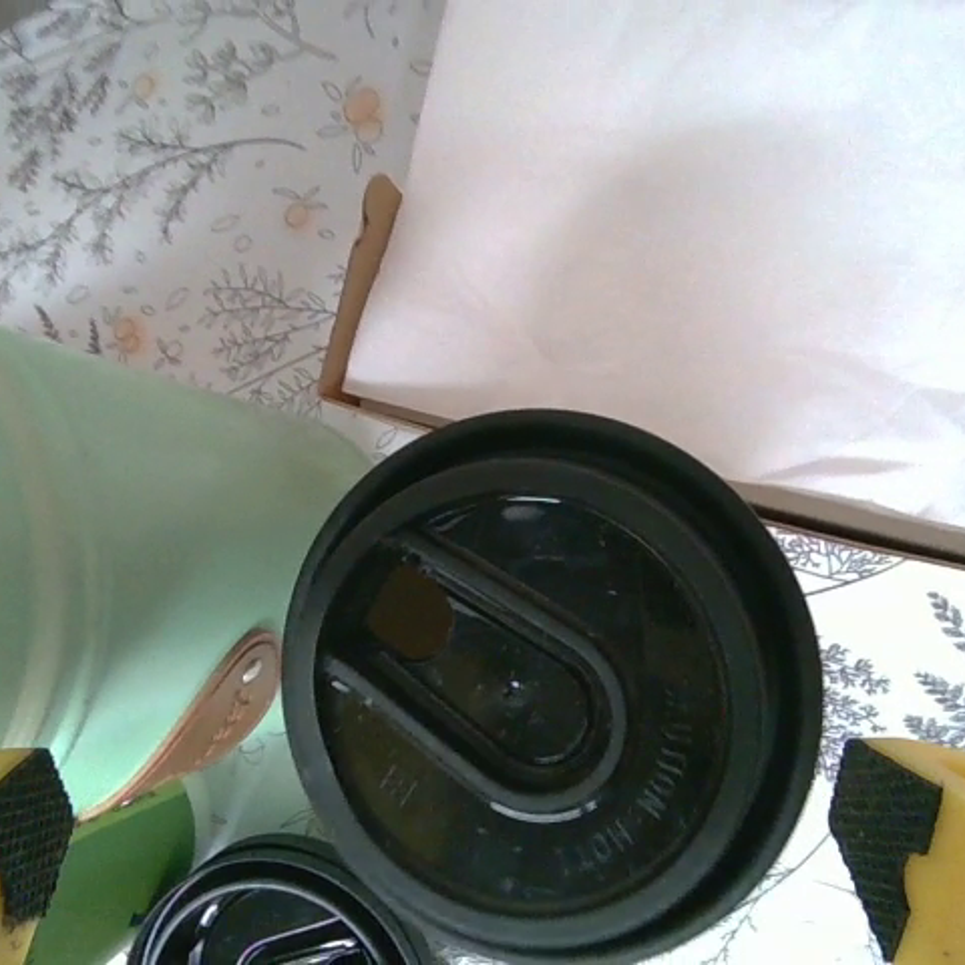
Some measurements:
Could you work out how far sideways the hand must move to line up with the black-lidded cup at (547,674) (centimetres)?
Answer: 1.4 to the right
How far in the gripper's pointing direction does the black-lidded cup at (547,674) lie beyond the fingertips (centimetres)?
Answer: 2.3
